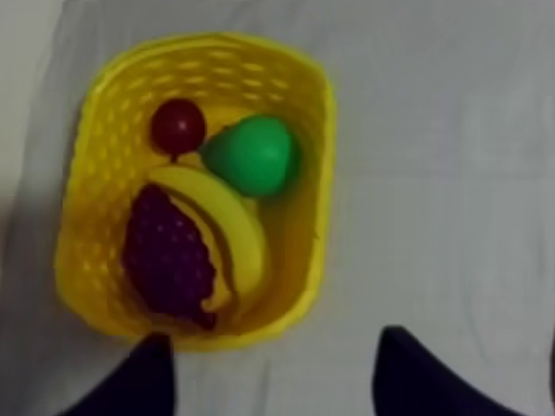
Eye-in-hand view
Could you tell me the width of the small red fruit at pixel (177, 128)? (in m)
0.049 metres
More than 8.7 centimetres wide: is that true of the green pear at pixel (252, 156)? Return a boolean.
false
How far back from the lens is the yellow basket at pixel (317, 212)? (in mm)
377 millimetres
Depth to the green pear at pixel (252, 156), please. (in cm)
41.3 centimetres
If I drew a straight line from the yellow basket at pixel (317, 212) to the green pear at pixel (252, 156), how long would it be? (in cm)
7.1 centimetres
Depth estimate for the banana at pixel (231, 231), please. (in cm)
41.2 centimetres
